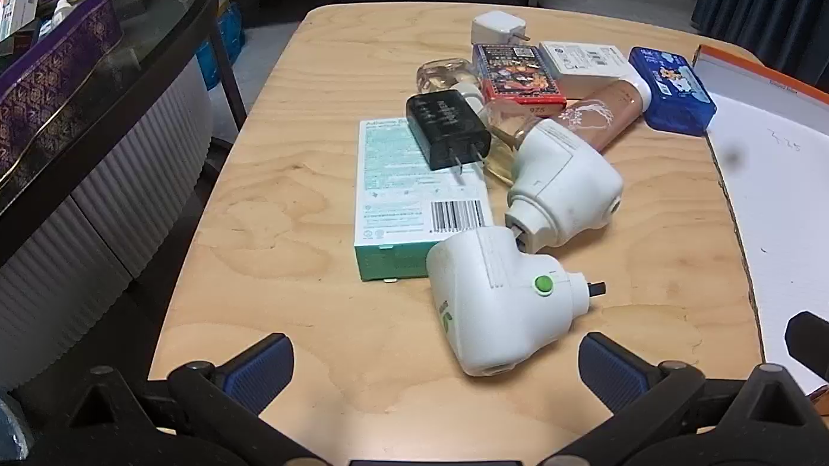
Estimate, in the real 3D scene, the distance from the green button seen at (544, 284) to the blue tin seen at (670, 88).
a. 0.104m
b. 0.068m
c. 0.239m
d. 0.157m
c
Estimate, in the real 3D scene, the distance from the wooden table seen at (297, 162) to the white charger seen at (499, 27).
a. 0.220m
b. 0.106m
a
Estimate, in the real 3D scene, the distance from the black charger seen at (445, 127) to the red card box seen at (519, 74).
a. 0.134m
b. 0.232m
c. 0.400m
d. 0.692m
a
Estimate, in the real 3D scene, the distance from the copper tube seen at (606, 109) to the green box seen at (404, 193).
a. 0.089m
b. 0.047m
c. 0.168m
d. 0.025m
c
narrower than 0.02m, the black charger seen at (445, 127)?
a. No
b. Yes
a
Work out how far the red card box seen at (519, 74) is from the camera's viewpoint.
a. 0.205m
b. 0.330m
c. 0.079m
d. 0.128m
b
